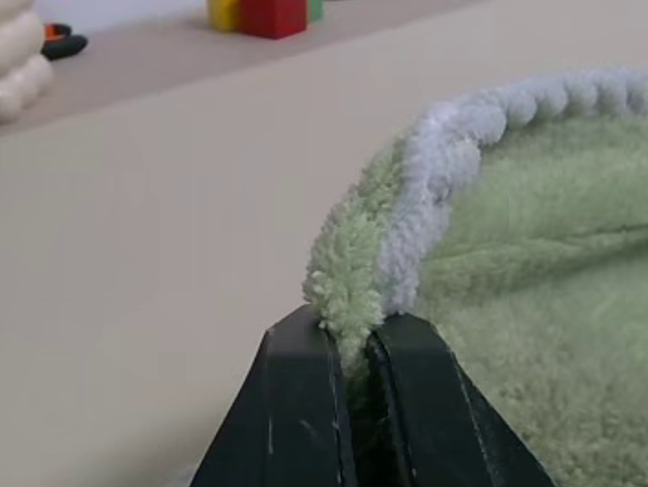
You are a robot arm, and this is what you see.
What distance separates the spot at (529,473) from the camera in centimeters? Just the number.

6.6

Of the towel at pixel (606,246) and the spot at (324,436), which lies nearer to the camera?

spot at (324,436)

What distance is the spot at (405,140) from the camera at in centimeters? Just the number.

9.9

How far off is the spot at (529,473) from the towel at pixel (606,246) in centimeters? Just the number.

7.3

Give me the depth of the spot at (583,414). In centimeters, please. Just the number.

10.6

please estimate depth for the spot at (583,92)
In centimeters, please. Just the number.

11.4

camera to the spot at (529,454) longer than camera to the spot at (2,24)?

No

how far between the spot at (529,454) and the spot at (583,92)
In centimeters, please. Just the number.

6.7

